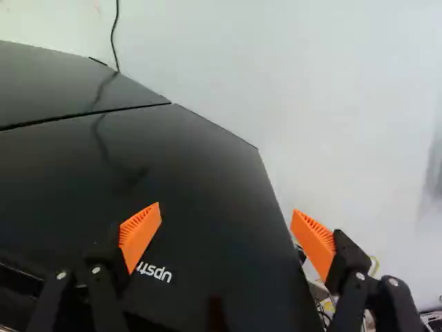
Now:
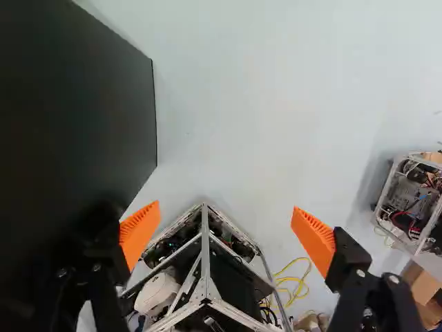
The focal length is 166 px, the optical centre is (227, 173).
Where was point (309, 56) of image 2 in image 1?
[329, 48]
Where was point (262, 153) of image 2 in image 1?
[295, 158]
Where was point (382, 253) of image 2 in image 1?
out of view
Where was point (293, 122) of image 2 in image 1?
[324, 120]
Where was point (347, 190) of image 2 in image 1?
[409, 178]
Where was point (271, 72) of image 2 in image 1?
[288, 79]
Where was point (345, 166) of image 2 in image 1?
[402, 152]
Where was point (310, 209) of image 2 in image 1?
[364, 206]
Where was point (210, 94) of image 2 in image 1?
[232, 116]
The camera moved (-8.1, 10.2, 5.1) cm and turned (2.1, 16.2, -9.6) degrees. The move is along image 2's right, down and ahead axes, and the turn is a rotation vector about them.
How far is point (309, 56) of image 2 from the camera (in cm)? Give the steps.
Match in image 1: (329, 48)
Lens distortion: small
Corrected for the turn = (329, 48) rotated by (-2.1, -16.2, 9.6) degrees = (287, 85)
Parallax in y = 85 - 56 = 29 px
Pixels from centre = 85 - 173 = -88 px
Depth = (focal length * move down - pixels from centre * move ahead) / parallax = (166 * 10.2 - (-88) * 5.1) / 29 = (1693.2 - (-448.8)) / 29 = 2142 / 29 = 73.9 cm
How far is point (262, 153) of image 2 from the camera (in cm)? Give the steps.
Match in image 1: (295, 158)
Lens distortion: small
Corrected for the turn = (295, 158) rotated by (-2.1, -16.2, 9.6) degrees = (246, 172)
Parallax in y = 172 - 153 = 19 px
Pixels from centre = 172 - 173 = -1 px
Depth = (focal length * move down - pixels from centre * move ahead) / parallax = (166 * 10.2 - (-1) * 5.1) / 19 = (1693.2 - (-5.1)) / 19 = 1698.3 / 19 = 89.4 cm
